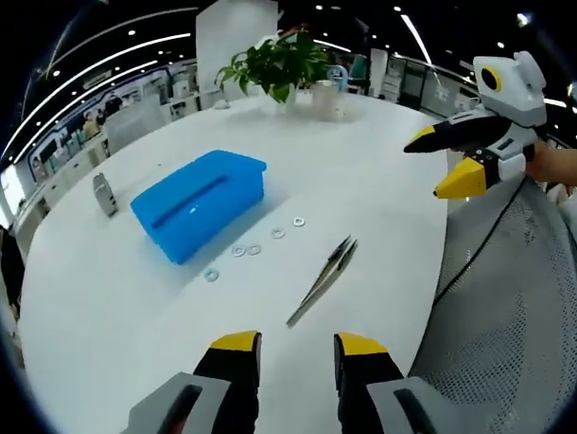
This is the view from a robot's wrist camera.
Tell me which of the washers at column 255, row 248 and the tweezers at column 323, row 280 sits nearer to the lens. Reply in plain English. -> Comparing the washers at column 255, row 248 with the tweezers at column 323, row 280, the nearer to the camera is the tweezers.
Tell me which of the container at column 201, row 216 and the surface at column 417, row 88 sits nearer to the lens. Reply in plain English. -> Comparing the container at column 201, row 216 with the surface at column 417, row 88, the nearer to the camera is the container at column 201, row 216.
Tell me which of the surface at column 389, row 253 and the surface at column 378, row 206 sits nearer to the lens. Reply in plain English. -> Comparing the surface at column 389, row 253 with the surface at column 378, row 206, the nearer to the camera is the surface at column 389, row 253.
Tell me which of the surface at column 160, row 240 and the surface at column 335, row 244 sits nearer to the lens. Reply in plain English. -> Comparing the surface at column 160, row 240 with the surface at column 335, row 244, the nearer to the camera is the surface at column 160, row 240.
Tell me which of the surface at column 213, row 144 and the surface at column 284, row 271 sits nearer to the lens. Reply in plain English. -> Comparing the surface at column 213, row 144 with the surface at column 284, row 271, the nearer to the camera is the surface at column 284, row 271.
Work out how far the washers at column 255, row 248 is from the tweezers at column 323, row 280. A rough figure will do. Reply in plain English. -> distance from the washers at column 255, row 248 to the tweezers at column 323, row 280 is roughly 8 centimetres
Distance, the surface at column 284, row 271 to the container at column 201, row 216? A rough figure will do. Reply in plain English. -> In the real scene, the surface at column 284, row 271 and the container at column 201, row 216 are separated by 11 centimetres, point to point.
